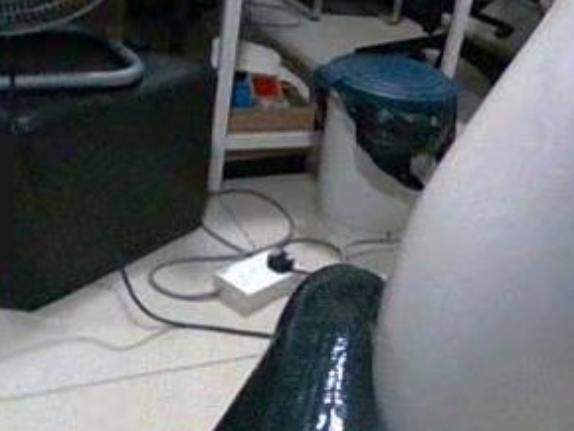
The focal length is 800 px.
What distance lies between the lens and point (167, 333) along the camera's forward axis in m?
1.120

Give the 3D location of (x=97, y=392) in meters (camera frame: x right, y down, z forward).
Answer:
(-0.226, 0.216, 1.013)

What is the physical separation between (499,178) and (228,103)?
1354mm

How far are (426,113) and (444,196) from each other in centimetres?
124.2

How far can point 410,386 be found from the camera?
0.065m

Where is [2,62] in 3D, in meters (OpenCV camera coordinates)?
(-0.361, -0.197, 1.090)

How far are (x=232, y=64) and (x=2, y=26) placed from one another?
41.3 cm

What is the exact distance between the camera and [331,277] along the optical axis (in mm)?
80

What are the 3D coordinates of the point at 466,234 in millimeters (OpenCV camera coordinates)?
(14, 1, 60)

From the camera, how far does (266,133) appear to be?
1478 mm

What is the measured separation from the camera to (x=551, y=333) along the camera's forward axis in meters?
0.058

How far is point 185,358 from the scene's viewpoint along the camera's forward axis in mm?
1081

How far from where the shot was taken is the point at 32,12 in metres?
1.058

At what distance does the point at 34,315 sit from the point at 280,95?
629 millimetres

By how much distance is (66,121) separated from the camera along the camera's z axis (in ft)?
3.434

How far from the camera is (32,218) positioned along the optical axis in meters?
1.062
